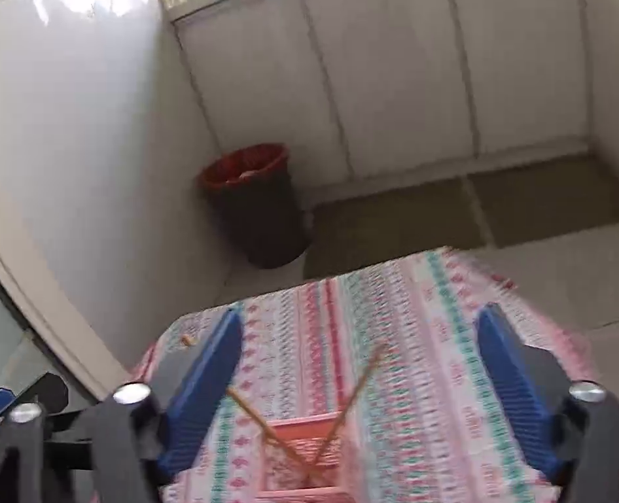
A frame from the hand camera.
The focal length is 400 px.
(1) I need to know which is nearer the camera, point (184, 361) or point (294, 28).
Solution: Point (184, 361).
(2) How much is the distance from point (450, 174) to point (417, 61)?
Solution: 386mm.
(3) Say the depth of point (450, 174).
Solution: 1211mm.
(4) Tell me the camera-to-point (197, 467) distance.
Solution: 428mm.
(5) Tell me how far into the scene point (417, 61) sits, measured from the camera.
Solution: 998mm.
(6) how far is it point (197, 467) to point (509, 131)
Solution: 1177mm.
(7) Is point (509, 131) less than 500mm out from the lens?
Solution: No.
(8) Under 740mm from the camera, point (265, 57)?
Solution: No.
